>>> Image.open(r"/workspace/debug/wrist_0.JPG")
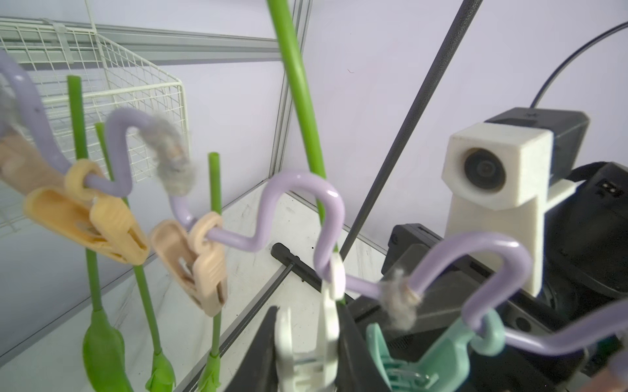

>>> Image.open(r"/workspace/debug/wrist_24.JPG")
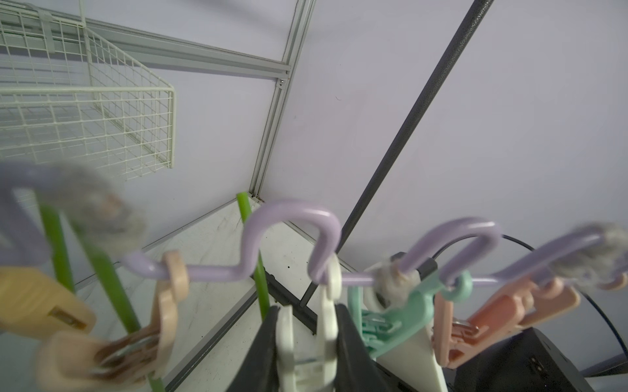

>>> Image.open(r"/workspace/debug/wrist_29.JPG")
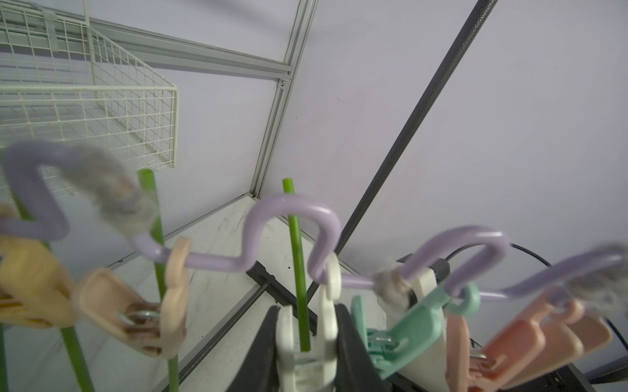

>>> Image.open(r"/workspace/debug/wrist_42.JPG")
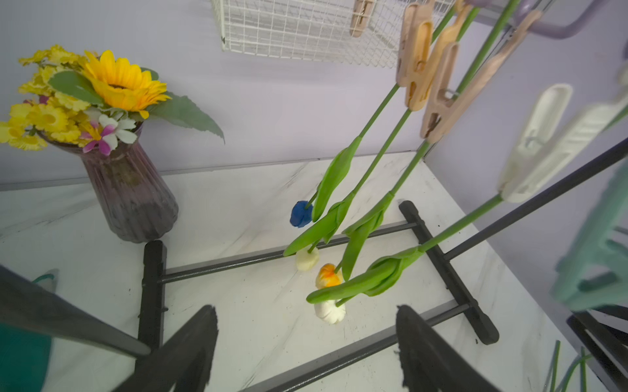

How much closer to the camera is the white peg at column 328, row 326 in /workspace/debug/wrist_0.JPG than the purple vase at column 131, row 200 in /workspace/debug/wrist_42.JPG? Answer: 24.9 cm
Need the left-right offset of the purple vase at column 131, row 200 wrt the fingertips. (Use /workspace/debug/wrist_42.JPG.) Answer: left: 26.1 cm
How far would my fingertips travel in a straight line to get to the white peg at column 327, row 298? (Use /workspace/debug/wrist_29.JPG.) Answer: 1.6 cm
